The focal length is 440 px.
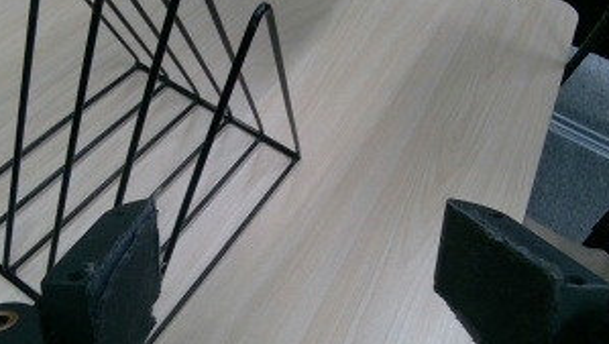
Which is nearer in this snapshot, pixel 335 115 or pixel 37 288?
pixel 37 288

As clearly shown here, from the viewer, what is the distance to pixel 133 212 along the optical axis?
8.6cm

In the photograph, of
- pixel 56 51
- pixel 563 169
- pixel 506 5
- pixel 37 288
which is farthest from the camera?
pixel 563 169

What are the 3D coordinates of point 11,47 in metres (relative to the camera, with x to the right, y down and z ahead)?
(-0.244, -0.104, 0.351)

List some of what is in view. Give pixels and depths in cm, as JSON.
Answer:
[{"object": "rack", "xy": [104, 110], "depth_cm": 33.6}]

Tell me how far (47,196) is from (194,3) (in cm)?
24.5

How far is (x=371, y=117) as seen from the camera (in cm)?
39.1

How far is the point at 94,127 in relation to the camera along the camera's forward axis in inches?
12.80

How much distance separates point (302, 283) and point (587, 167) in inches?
54.34

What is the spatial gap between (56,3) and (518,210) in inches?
17.22

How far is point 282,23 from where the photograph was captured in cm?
44.1

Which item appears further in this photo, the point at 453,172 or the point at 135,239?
the point at 453,172

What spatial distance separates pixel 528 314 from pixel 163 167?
28.0 cm

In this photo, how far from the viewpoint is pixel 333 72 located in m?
0.415

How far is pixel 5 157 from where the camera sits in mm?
292

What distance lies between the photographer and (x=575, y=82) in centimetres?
161.8

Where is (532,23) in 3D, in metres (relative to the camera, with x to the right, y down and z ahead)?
(0.252, -0.164, 0.529)

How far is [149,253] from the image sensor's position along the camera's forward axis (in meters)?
0.088
